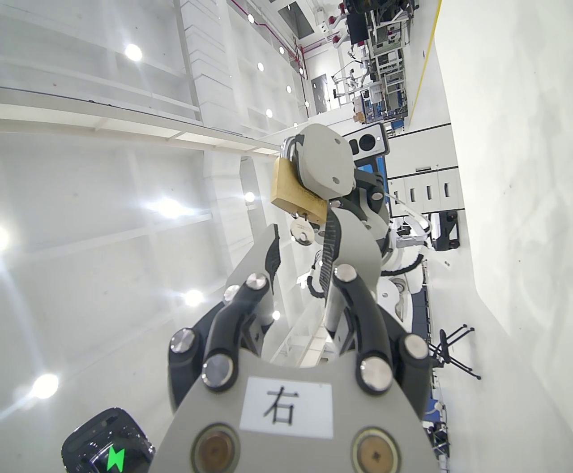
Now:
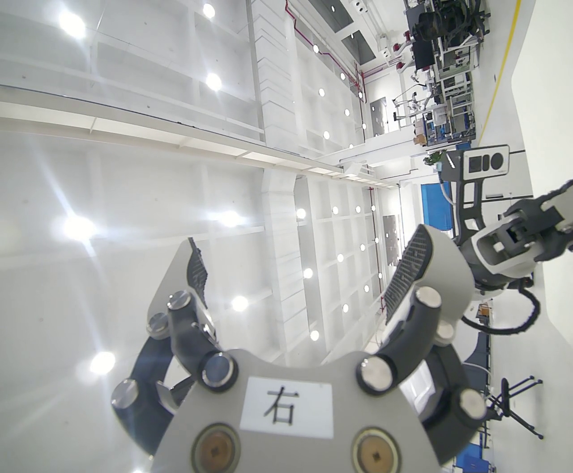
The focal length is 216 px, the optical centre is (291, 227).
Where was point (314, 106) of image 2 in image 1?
[254, 82]
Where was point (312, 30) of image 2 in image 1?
out of view
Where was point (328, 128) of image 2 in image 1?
[270, 106]
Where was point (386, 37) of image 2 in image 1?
[323, 11]
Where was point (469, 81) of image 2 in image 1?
[401, 59]
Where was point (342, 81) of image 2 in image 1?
[281, 56]
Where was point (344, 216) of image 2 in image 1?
hidden
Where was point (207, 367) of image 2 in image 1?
on the gripper
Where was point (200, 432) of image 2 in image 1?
on the gripper
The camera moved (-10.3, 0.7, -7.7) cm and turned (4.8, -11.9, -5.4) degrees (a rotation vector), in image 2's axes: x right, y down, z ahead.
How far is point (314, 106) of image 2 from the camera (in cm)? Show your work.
Match in image 1: (254, 82)
Lens distortion: small
Without the rotation = (254, 82) rotated by (-4.8, 11.9, 5.4) degrees = (312, 107)
Disparity in x = 312 - 314 = -2 px, too small to triangulate
Estimated depth ≈ 603.7 cm
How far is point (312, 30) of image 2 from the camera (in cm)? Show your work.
Match in image 1: out of view, so can't triangulate
Estimated depth ≈ 582.5 cm
